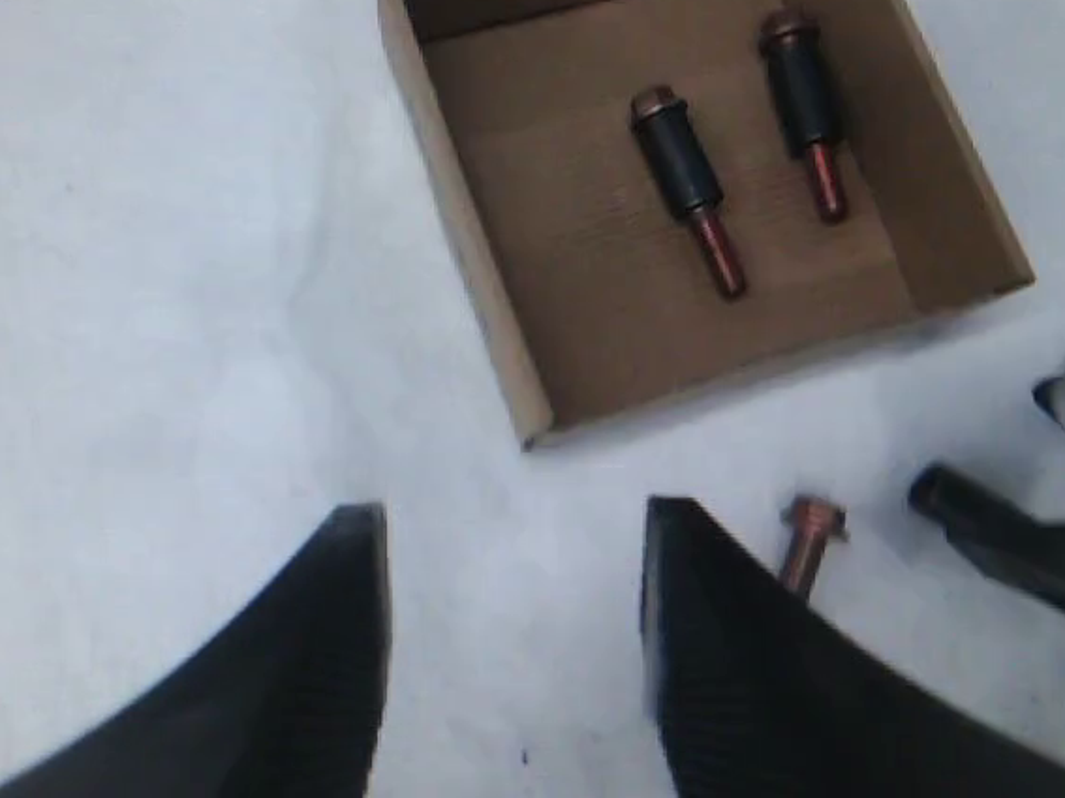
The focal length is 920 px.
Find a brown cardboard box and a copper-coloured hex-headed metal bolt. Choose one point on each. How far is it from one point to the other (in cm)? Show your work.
Brown cardboard box: at (528, 32), depth ≈ 32.6 cm
Copper-coloured hex-headed metal bolt: at (679, 160), depth ≈ 30.7 cm
Difference across the image ≈ 6.9 cm
Depth difference = 32.6 − 30.7 = 1.9 cm
Straight-line distance = √(difference across the image² + depth difference²) = √(6.9² + 1.9²) = 7.2 cm
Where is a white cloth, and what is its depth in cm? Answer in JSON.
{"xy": [190, 329], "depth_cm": 29.3}
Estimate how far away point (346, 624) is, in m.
0.092
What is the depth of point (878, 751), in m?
0.065
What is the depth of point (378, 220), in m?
0.306
